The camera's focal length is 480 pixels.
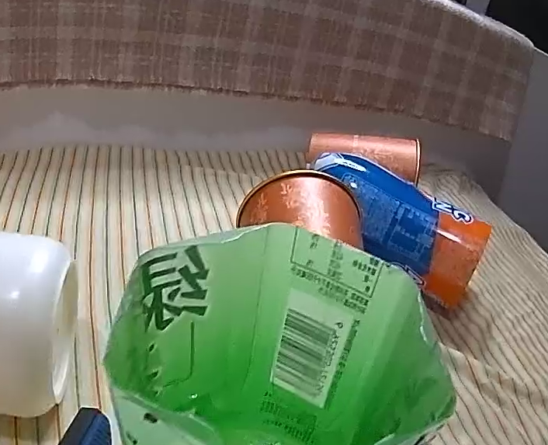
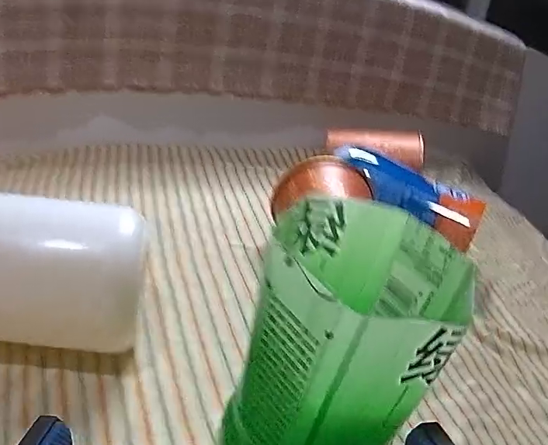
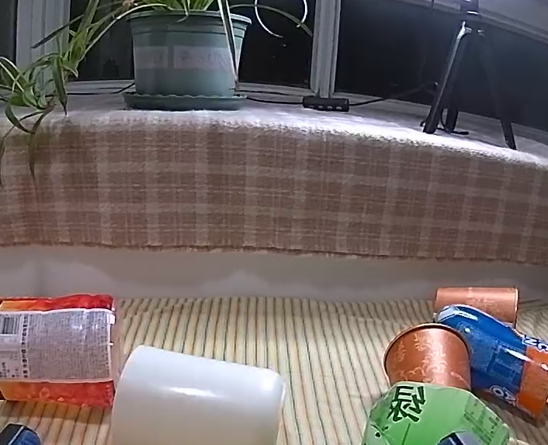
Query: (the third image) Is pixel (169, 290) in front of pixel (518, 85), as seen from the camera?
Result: yes
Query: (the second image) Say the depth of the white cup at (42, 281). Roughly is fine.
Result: Looks like 18 centimeters.
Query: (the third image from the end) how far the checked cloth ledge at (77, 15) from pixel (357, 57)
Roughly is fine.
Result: About 24 centimeters.
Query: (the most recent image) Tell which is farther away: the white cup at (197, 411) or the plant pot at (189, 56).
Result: The plant pot is further.
